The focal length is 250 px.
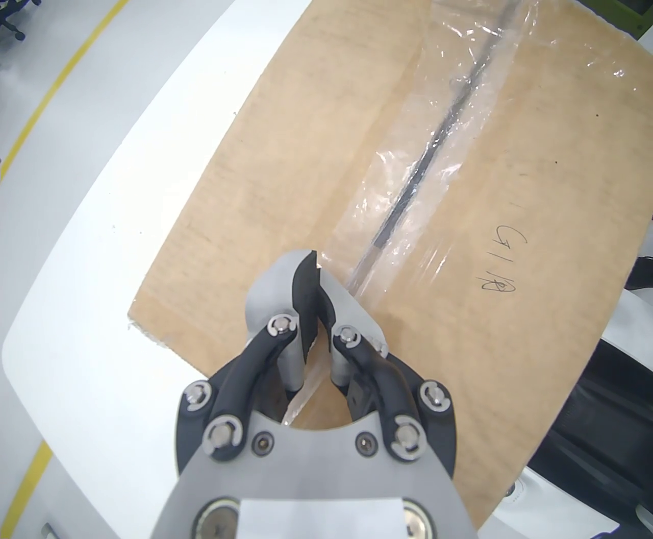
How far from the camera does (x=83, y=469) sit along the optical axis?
1.113ft

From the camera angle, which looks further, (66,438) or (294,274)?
(66,438)

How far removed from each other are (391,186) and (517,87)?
93 mm

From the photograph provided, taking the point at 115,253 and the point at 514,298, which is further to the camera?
the point at 115,253

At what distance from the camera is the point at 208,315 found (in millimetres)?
148

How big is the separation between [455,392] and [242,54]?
0.49 m

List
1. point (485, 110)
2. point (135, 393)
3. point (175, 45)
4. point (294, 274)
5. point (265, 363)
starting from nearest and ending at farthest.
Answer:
point (265, 363) → point (294, 274) → point (485, 110) → point (135, 393) → point (175, 45)

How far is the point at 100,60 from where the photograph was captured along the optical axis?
1.29 metres

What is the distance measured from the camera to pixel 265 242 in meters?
0.15

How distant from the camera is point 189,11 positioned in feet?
4.01

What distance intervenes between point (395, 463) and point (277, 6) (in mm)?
552

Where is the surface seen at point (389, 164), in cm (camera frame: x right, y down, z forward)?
(4.2, -6.2, 13.8)

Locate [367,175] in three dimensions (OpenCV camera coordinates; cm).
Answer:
(2.9, -5.5, 14.0)

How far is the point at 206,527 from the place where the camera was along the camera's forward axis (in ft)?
0.15

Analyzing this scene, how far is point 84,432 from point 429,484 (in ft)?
1.72

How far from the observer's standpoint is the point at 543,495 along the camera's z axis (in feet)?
1.38

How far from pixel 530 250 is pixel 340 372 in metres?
0.12

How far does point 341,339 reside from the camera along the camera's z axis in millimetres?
89

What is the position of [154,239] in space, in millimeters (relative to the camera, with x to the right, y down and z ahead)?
(-241, -48, 354)

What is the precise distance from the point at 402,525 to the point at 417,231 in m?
0.12

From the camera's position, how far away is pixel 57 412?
359 millimetres

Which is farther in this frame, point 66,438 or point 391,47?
point 66,438

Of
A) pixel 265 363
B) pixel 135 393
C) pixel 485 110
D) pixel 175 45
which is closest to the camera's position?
pixel 265 363
